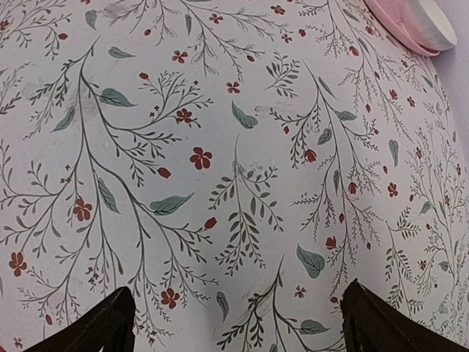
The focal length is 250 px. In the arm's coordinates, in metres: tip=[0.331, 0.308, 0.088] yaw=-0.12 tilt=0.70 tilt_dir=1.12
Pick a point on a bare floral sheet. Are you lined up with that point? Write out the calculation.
Bare floral sheet: pixel (229, 159)
Where the gripper would land, going straight down: (208, 270)
Error right in the picture ≈ 0.016 m
Error up in the picture ≈ 0.082 m
Picture right, in the arm's axes = (cos(yaw), sin(yaw)) = (cos(-0.12), sin(-0.12)) = (0.993, -0.120)
Picture up, in the arm's axes = (-sin(yaw), cos(yaw)) = (0.120, 0.993)
Move = error right · picture right + error up · picture up = 0.016 · (0.993, -0.120) + 0.082 · (0.120, 0.993) = (0.026, 0.080) m
Goal = tip + move = (0.331, 0.308) + (0.026, 0.080) = (0.357, 0.388) m
Distance to move = √(0.026² + 0.080²) = 0.084 m
Lined up (within 0.02 m)? 0.084 ≥ 0.02, so no
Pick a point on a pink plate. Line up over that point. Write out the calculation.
Pink plate: pixel (391, 21)
Where the gripper would land, going straight down: (208, 270)
Error right in the picture ≈ 0.250 m
Error up in the picture ≈ 0.296 m
Picture right, in the arm's axes = (cos(yaw), sin(yaw)) = (cos(-0.12), sin(-0.12)) = (0.993, -0.120)
Picture up, in the arm's axes = (-sin(yaw), cos(yaw)) = (0.120, 0.993)
Move = error right · picture right + error up · picture up = 0.250 · (0.993, -0.120) + 0.296 · (0.120, 0.993) = (0.284, 0.264) m
Goal = tip + move = (0.331, 0.308) + (0.284, 0.264) = (0.615, 0.572) m
Distance to move = √(0.284² + 0.264²) = 0.388 m
Lined up to begin with (within 0.02 m)? 0.388 ≥ 0.02, so no
